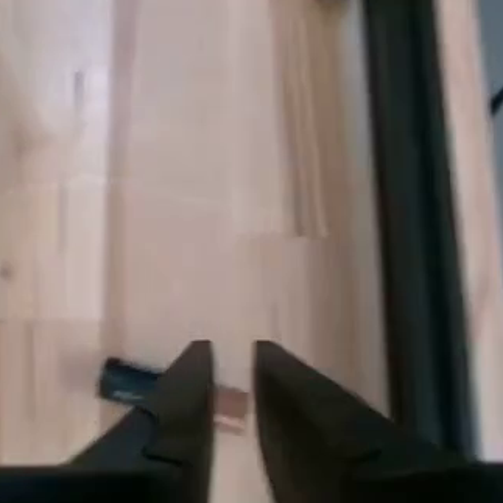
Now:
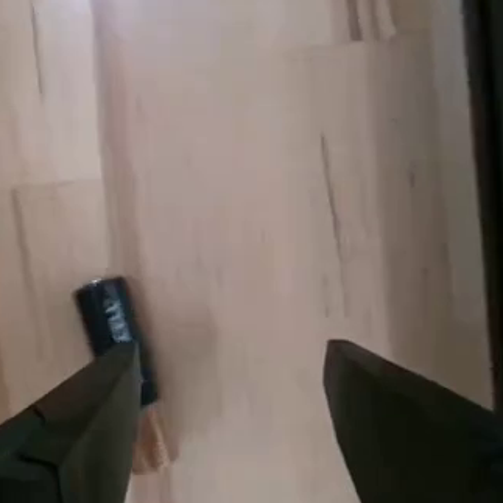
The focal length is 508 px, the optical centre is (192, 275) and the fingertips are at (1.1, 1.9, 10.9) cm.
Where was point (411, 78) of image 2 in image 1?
[338, 267]
